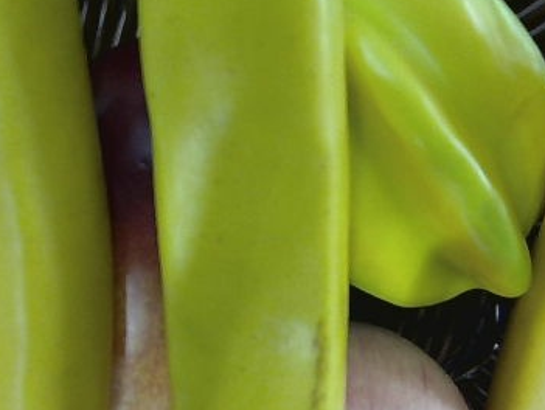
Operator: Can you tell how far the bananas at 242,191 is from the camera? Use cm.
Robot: 12.8
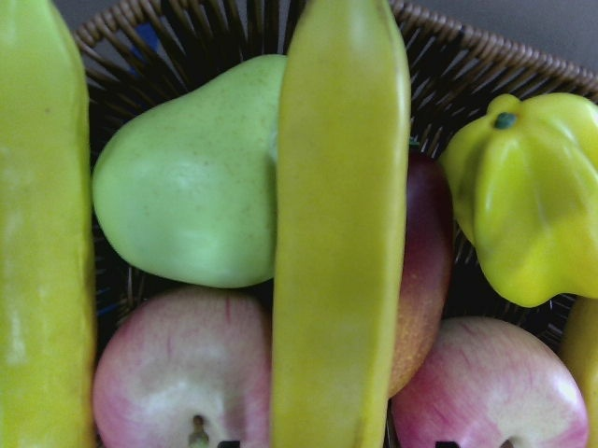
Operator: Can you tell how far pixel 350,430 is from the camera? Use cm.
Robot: 12.8
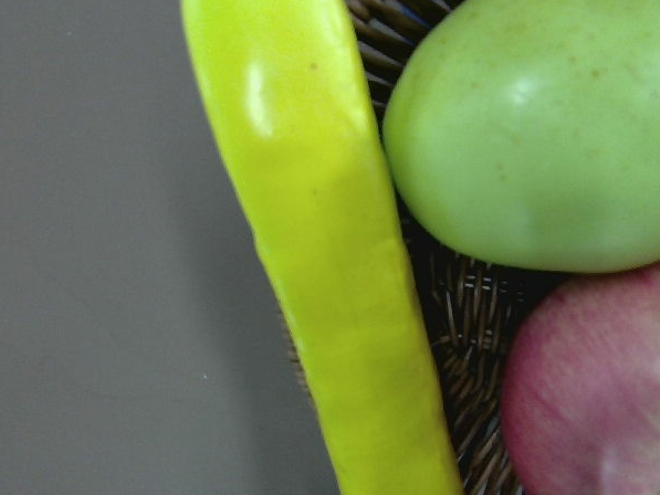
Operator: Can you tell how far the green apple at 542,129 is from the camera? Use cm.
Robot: 9.4
